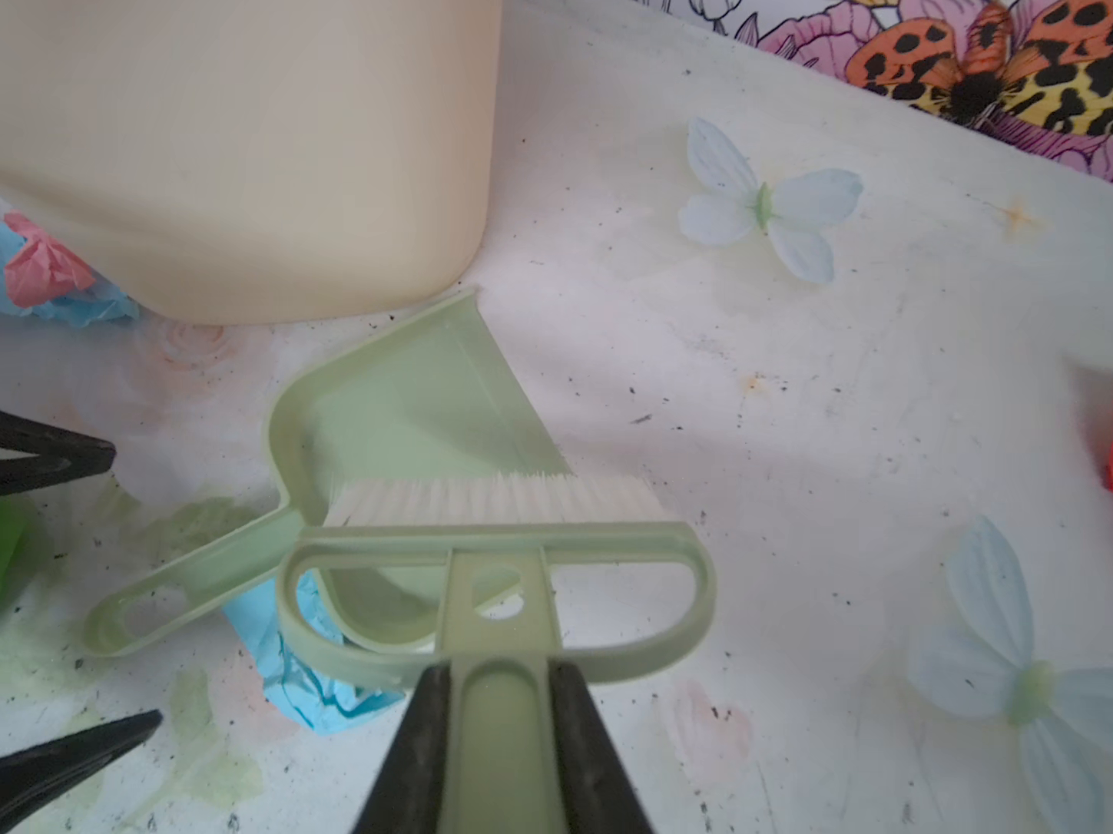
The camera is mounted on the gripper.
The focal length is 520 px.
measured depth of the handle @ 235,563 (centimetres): 21.4
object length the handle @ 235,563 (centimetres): 9.8
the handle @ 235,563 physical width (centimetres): 2.5
